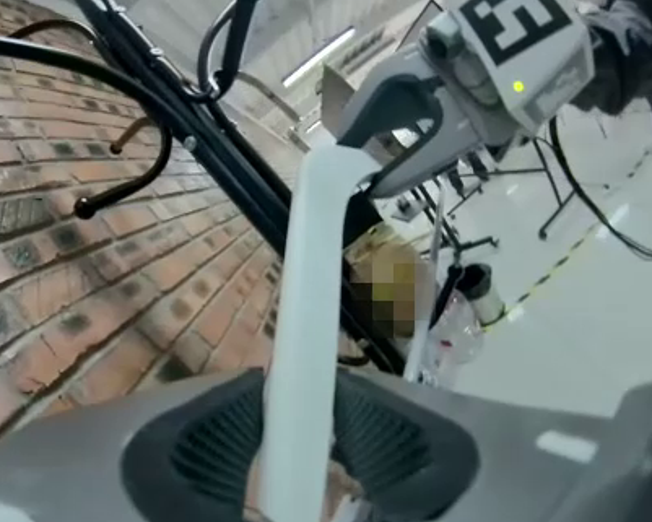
* **estimated 3D distance, pixel (192,122) to pixel (478,376):** 150 cm.
* **estimated 3D distance, pixel (130,352) to pixel (249,404):** 26 cm.
* **estimated 3D distance, pixel (369,44) to pixel (163,233):** 546 cm.
* **depth of pixel (247,257):** 65 cm.
* **pixel (249,404) distance to camera:** 9 cm.
